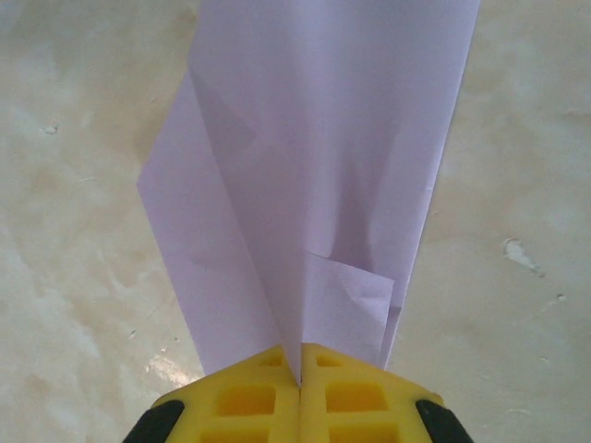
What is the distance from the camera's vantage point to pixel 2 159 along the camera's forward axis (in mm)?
155

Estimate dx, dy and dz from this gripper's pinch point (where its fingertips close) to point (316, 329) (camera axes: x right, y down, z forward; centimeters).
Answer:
(0.5, -0.4, 1.5)

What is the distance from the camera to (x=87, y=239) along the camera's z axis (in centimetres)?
13.6

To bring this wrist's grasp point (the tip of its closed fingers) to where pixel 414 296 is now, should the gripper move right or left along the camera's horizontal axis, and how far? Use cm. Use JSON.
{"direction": "right", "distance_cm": 3.4}

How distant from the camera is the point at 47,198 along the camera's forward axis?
0.145 metres

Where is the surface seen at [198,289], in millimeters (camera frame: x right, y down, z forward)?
(-33, 21, 122)

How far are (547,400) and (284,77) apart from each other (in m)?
0.126

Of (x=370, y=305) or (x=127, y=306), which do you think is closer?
(x=370, y=305)

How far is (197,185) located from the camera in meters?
0.130

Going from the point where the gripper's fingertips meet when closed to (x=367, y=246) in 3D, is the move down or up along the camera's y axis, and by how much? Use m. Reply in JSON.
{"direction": "up", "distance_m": 0.029}

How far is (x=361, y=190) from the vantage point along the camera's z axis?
0.113m

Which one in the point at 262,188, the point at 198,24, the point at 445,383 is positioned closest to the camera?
the point at 445,383

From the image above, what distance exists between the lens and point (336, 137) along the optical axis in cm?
11.8

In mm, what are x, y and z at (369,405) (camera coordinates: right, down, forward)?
(14, 35, 70)

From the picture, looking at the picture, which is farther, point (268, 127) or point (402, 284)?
point (268, 127)

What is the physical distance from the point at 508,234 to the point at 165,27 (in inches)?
5.89

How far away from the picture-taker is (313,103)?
123 mm

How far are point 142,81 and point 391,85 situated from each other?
9.8 cm

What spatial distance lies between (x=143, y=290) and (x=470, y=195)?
0.367 ft

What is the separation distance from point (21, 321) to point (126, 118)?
0.286 ft

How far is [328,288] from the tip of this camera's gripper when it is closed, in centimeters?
2.5

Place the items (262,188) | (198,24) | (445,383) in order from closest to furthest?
(445,383) < (262,188) < (198,24)

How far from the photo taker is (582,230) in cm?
10.0

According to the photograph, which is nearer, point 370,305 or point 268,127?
point 370,305

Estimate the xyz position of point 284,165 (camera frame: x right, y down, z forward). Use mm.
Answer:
(-4, -20, 123)

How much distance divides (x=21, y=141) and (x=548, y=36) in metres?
0.202

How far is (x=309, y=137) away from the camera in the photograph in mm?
121
